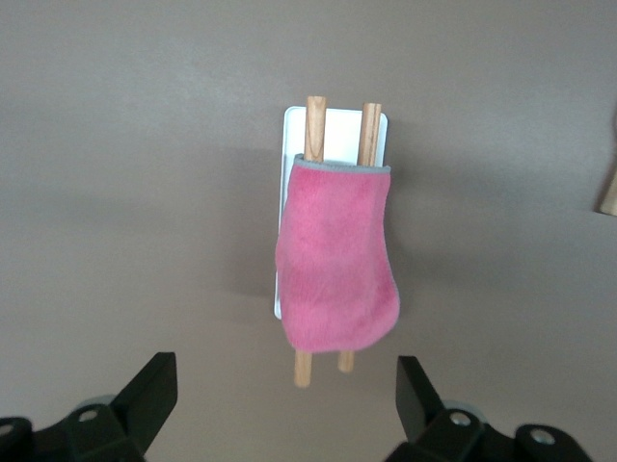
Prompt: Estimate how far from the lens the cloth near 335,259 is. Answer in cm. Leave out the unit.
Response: 30

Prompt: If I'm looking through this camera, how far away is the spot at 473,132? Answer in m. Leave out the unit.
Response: 0.39

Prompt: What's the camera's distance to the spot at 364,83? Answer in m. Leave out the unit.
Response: 0.38

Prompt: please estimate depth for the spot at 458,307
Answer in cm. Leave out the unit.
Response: 44

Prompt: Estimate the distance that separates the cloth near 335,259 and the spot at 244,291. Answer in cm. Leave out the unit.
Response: 18

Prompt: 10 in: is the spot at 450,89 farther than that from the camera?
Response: yes

